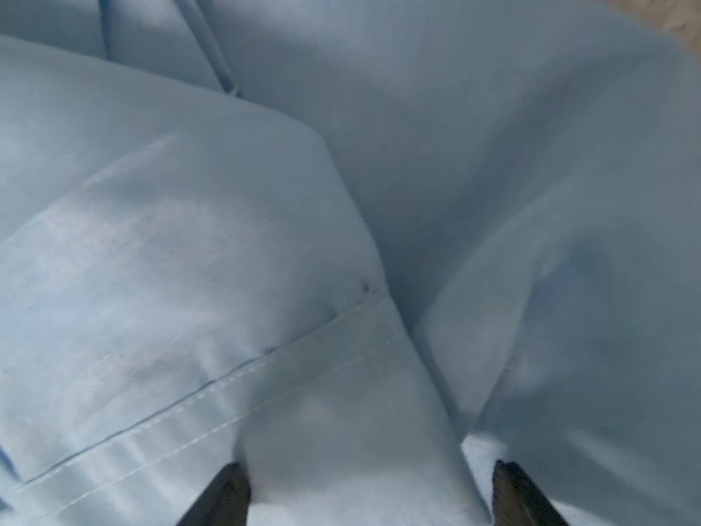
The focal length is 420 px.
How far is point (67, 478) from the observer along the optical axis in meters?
0.102

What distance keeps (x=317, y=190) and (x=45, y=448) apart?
0.272 ft

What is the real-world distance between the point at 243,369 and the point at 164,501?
3.6 centimetres

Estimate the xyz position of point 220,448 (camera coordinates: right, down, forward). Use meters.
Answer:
(-0.027, 0.037, 0.094)

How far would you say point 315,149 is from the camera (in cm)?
9.1

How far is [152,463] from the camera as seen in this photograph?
0.097 m

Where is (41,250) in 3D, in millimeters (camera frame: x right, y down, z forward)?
(-59, -3, 84)

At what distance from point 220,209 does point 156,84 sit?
27 mm

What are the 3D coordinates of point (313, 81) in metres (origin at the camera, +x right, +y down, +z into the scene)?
(-0.008, -0.039, 0.095)

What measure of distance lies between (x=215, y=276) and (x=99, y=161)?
0.029 meters

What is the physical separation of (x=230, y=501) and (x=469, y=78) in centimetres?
9.1

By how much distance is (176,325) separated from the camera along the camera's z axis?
8.8 cm

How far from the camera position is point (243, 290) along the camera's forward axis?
0.280 feet

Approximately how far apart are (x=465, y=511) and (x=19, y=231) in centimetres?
10.4

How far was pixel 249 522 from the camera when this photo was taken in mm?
97

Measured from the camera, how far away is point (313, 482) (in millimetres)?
94

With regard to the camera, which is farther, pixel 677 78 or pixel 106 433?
pixel 106 433

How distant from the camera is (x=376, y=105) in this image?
9.3cm

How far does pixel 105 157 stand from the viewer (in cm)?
8.0
